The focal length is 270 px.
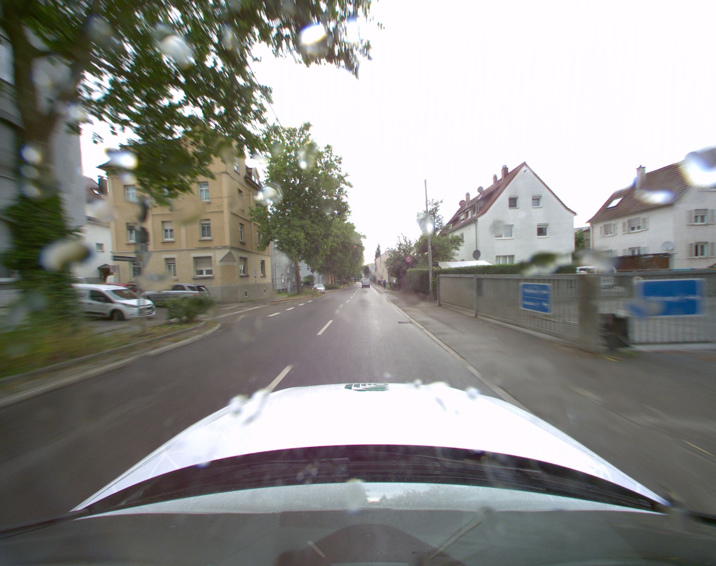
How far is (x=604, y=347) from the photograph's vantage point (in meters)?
5.25

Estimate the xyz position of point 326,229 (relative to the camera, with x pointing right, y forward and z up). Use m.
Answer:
(-3.97, 29.29, 5.56)

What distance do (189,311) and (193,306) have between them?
23 cm

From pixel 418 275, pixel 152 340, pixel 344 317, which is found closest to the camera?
pixel 152 340

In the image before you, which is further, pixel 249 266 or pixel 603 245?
pixel 603 245

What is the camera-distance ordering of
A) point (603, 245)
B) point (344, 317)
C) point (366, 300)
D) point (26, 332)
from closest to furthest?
1. point (26, 332)
2. point (344, 317)
3. point (366, 300)
4. point (603, 245)

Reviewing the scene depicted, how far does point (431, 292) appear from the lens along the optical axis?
756 inches

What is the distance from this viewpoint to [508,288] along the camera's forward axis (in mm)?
8154

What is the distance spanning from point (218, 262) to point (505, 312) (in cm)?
2303

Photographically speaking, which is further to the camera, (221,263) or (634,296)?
(221,263)

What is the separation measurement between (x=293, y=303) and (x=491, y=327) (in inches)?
650

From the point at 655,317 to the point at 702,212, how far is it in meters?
30.3

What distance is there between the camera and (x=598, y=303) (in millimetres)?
5185

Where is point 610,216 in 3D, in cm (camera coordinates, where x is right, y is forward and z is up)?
(2640, 2861, 686)

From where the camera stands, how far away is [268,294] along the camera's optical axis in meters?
32.2

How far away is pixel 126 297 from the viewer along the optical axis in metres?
11.5

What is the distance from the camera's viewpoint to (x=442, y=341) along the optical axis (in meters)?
6.74

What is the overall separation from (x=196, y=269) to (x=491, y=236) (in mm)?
27024

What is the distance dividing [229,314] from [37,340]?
1087 centimetres

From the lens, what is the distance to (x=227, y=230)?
2341 cm

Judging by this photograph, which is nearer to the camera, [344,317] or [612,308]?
[612,308]

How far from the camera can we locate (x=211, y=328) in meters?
9.06

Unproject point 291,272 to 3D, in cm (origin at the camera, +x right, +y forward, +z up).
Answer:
(-1411, 5310, 172)
